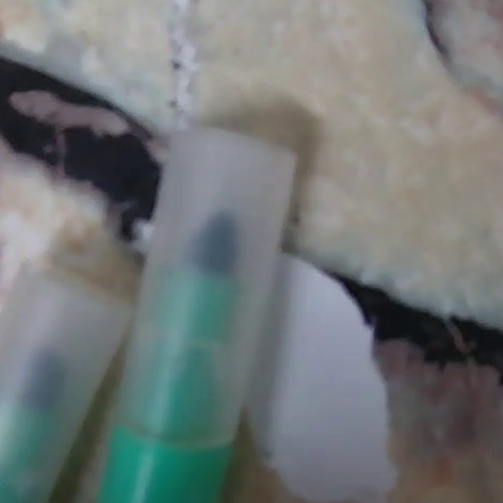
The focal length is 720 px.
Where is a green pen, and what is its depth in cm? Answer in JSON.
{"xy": [226, 183], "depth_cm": 9.0}
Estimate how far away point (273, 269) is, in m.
0.090
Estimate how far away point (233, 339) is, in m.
0.087
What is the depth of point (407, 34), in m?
0.086
